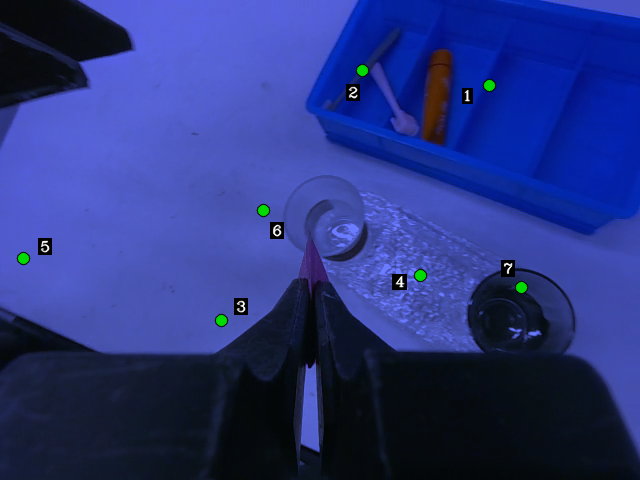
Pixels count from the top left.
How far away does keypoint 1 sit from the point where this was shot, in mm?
480 mm
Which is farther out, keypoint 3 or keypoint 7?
keypoint 3
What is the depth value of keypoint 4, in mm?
460 mm
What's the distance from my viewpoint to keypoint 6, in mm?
536 mm
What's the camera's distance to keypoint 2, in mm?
502 mm
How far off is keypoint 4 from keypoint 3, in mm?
262 mm
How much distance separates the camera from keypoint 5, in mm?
637 mm
